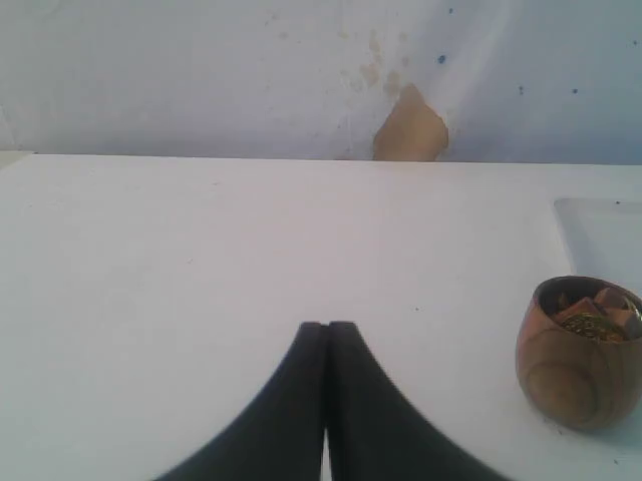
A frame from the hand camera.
### How far away does the round brown wooden cup @ [582, 351] sit from the point where this was shot?
[a] 11.1 in [b] 7.4 in
a

### The point at [542, 345] — depth?
[a] 6.2 in [b] 42.1 in [c] 11.8 in [d] 22.3 in
c

### Give me the range from the camera to the point at [542, 112].
[a] 27.6 in [b] 48.5 in [c] 85.2 in [d] 15.7 in
a

### How far away from the viewer does the point at [201, 304] sit?
[a] 5.0 in [b] 17.0 in [c] 2.7 in [d] 9.2 in
b

### How far apart, point to point, are the point at [542, 345] and the round brown wooden cup @ [582, 351]?
[a] 0.4 in [b] 0.9 in [c] 0.1 in [d] 0.2 in
b

